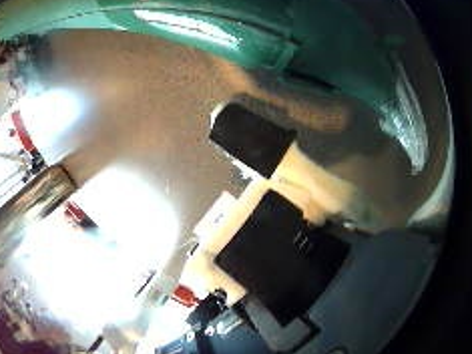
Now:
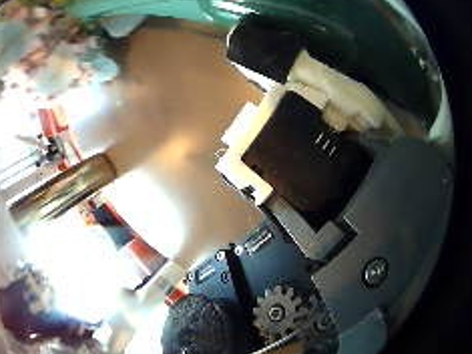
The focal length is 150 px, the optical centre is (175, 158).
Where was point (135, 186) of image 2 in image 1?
[96, 198]
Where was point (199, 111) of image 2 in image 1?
[120, 87]
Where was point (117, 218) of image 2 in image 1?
hidden
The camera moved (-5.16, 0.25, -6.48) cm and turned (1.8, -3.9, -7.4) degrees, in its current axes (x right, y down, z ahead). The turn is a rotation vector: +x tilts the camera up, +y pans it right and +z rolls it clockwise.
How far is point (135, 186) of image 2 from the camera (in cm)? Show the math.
Match in image 1: (96, 198)
Lens distortion: too large to triangulate
Depth ≈ 34.1 cm
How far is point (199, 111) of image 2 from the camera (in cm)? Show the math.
Match in image 1: (120, 87)
Lens distortion: too large to triangulate
Depth ≈ 16.2 cm
